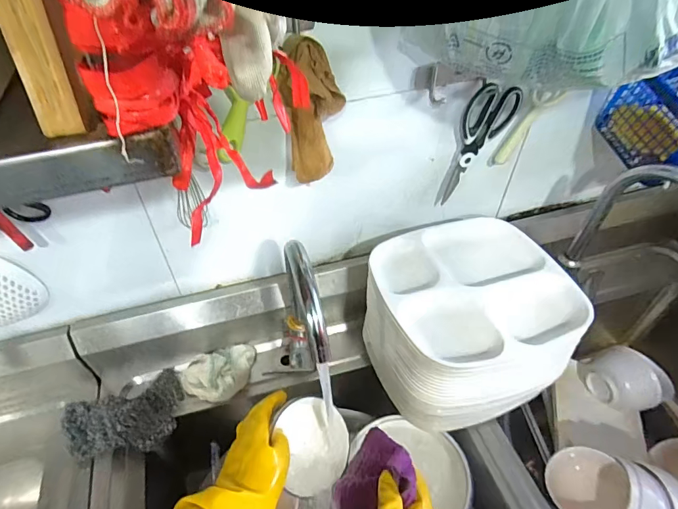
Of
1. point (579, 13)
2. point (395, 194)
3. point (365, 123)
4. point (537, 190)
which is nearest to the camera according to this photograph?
point (579, 13)

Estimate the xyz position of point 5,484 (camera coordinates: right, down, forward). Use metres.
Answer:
(-0.645, 0.444, 0.721)

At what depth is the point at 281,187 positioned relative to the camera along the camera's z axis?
595 millimetres

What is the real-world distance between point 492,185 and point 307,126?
0.39 m

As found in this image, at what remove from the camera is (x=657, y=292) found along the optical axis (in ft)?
2.93

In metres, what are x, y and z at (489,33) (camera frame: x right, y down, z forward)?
(0.134, -0.201, 0.386)

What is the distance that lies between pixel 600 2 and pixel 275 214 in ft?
1.43

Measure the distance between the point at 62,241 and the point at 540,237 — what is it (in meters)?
0.95

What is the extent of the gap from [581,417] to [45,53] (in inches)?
36.86

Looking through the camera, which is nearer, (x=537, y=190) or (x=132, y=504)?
(x=132, y=504)

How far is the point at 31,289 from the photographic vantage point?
54.1 cm

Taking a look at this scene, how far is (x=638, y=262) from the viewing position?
82.5 cm

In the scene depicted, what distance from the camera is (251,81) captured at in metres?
0.16

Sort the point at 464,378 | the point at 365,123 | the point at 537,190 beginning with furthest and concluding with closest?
1. the point at 537,190
2. the point at 365,123
3. the point at 464,378

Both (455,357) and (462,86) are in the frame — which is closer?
(455,357)

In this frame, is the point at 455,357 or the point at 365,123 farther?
the point at 365,123

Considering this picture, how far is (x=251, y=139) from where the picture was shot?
0.51 metres

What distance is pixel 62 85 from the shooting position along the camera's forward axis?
0.16 metres

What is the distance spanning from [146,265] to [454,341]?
0.77 metres

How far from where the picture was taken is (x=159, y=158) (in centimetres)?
19.3

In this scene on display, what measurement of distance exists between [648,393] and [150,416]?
83.7 centimetres

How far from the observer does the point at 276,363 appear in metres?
0.73

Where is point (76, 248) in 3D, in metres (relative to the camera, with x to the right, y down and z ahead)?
(-0.569, -0.014, 0.824)
